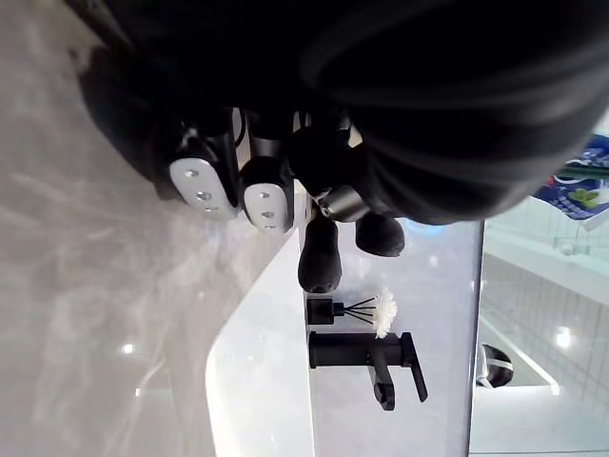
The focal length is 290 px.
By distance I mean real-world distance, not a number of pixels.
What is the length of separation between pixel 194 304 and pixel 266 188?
1.76 inches

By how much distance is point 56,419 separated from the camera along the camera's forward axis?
51 millimetres

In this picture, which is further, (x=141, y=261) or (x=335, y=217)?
(x=335, y=217)

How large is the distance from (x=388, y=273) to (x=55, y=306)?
46.3 cm

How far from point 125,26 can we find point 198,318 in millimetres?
81

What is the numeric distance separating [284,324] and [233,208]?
0.293 m

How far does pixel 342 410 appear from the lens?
520 mm

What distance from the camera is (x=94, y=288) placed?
0.051 meters

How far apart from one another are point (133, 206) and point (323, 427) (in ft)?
1.907

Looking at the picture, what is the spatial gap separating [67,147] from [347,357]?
1.453 feet

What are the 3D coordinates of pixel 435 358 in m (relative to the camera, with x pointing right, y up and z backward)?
(0.211, -0.211, -0.503)

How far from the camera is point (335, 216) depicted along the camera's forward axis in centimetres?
9.2

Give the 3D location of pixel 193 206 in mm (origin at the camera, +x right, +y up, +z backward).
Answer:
(-41, 11, -97)

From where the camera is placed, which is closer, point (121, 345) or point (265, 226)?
point (121, 345)

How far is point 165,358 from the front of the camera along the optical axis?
76 mm

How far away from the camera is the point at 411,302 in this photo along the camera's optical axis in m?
0.483

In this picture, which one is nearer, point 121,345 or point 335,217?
point 121,345

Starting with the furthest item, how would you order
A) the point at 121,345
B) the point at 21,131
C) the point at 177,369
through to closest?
the point at 177,369 > the point at 121,345 > the point at 21,131

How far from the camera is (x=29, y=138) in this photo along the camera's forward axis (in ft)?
0.124

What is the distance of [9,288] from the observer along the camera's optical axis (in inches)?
1.55

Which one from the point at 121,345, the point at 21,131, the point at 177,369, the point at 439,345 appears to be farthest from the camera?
the point at 439,345

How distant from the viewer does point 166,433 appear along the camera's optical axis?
0.081 meters

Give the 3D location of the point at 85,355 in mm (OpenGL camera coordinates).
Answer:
(-39, -20, -48)
